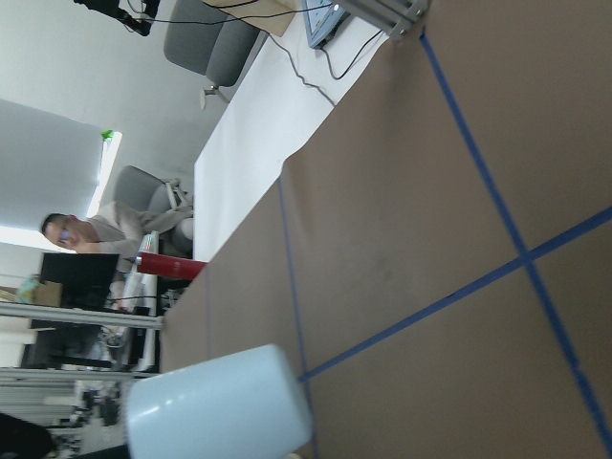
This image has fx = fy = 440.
**Question:** The spot at (x=500, y=93) and the spot at (x=292, y=192): how much farther off is the second one?
A) 363 millimeters B) 231 millimeters
**Answer:** A

**Question:** The spot at (x=566, y=166) and the spot at (x=466, y=291): how much farther off is the second one?
A) 67 millimeters B) 298 millimeters C) 141 millimeters D) 32 millimeters
**Answer:** A

**Question:** The spot at (x=435, y=238) and the spot at (x=337, y=136): how much farther off is the second one?
A) 137 millimeters B) 223 millimeters C) 85 millimeters
**Answer:** B

**Question:** Looking at this photo, what's the depth of the spot at (x=444, y=76)?
A) 1901 millimeters B) 294 millimeters C) 548 millimeters D) 1021 millimeters
**Answer:** C

**Question:** How much is the distance from the spot at (x=466, y=291) to the spot at (x=500, y=93)?
A) 423 millimeters B) 301 millimeters C) 214 millimeters
**Answer:** C

